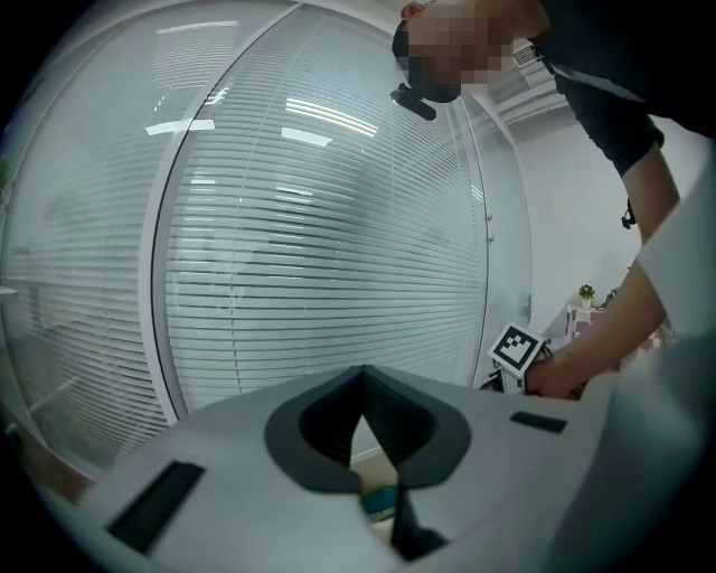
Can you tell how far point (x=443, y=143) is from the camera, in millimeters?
Roughly 479 millimeters from the viewpoint.

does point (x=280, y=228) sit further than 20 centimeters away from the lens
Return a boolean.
True

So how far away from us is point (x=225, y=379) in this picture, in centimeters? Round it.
Maybe 26 centimeters.

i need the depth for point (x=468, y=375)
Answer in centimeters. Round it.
Looks like 65 centimeters.

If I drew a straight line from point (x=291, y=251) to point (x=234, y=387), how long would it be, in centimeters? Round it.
About 30 centimeters.

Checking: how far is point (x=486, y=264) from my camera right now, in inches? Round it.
25 inches from the camera.

